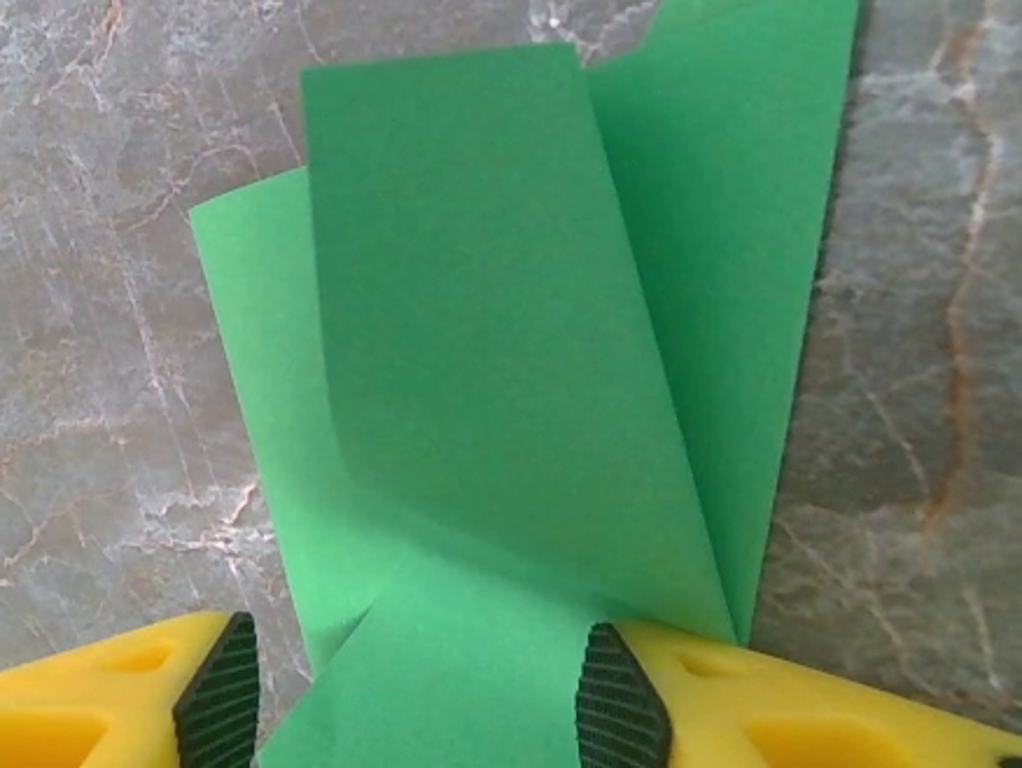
Operator: Tell me how long the green paper located at (495, 376) is, end to end.
1) 11 cm 2) 5 cm
Robot: 2
Operator: At what distance from the camera does the green paper located at (495, 376) appear?
1) 4 cm 2) 8 cm 3) 18 cm
Robot: 2
